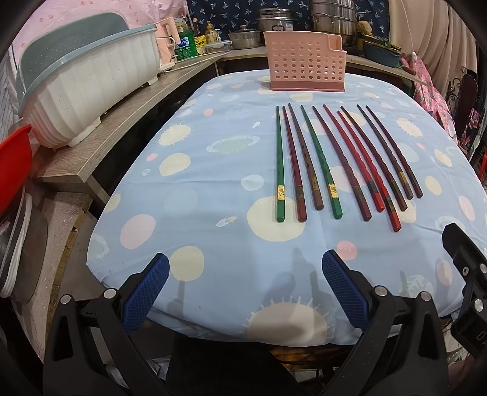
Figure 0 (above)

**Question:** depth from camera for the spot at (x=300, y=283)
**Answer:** About 13.1 centimetres.

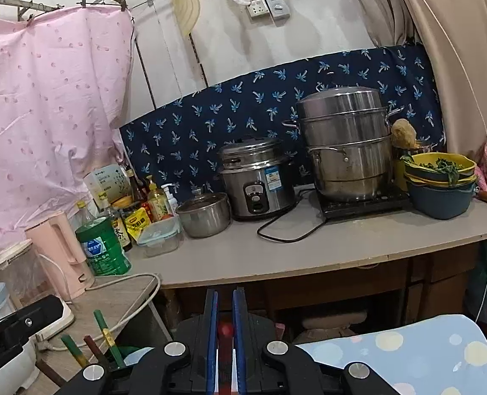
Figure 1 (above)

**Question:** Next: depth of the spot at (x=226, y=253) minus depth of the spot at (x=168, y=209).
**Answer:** About -35.5 centimetres.

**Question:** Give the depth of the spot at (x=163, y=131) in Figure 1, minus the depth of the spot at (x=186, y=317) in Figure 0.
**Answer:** 101.7 centimetres.

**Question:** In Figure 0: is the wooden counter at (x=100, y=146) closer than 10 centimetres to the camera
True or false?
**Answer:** False.

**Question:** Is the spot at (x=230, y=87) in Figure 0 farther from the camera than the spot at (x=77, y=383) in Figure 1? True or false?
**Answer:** True.

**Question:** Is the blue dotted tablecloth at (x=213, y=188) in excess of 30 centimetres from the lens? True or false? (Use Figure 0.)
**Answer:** False.

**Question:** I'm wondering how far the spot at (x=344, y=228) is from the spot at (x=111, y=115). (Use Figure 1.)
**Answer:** About 106.9 centimetres.

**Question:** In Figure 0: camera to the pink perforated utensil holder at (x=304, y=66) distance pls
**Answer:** About 32.1 centimetres.

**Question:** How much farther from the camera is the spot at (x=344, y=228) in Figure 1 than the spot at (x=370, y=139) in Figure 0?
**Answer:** 45.7 centimetres.

